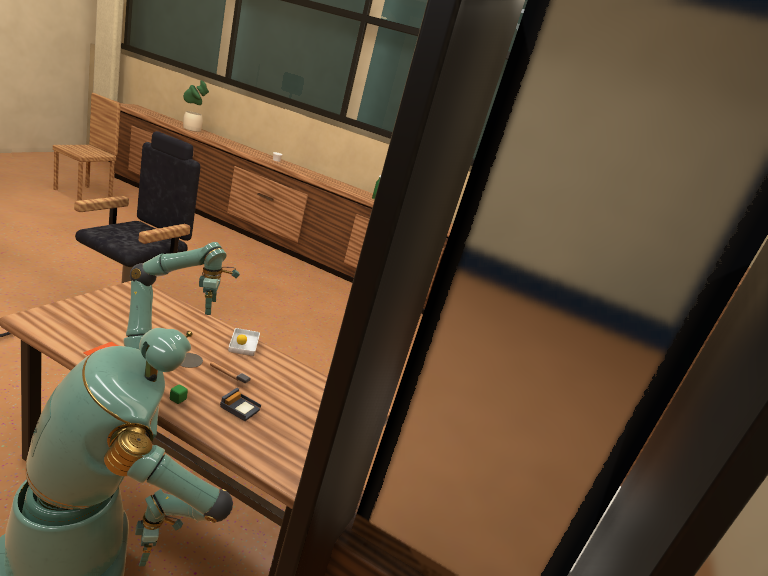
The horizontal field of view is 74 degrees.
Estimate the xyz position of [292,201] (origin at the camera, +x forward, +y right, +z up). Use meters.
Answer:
(5.500, -0.996, 0.941)

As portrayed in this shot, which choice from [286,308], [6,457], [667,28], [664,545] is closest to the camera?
[664,545]

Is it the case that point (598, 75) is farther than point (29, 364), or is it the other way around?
point (29, 364)

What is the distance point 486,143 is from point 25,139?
23.840 feet

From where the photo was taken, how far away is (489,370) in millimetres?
1401

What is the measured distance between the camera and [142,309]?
1864 millimetres

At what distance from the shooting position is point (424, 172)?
3.368 ft

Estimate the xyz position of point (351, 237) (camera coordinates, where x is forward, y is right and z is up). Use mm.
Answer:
(5313, -342, 531)

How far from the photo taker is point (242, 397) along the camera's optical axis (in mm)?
2026

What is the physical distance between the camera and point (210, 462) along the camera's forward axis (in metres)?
2.715

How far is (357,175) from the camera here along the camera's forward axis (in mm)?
5604

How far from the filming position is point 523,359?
4.437 ft

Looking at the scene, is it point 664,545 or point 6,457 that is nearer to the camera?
point 664,545

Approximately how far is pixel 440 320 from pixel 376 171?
430.4 centimetres

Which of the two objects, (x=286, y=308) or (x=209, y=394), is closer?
(x=209, y=394)

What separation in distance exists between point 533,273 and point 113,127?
5.711 meters

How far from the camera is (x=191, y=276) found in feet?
15.130

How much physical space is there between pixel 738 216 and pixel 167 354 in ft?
5.094

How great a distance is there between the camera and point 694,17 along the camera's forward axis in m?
1.023

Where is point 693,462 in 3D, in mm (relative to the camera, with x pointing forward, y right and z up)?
(991, 607, -342)

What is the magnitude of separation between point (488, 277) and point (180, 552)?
74.17 inches

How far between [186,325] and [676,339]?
204.8 cm

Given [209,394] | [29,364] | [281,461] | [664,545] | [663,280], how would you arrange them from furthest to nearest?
[29,364]
[209,394]
[281,461]
[663,280]
[664,545]
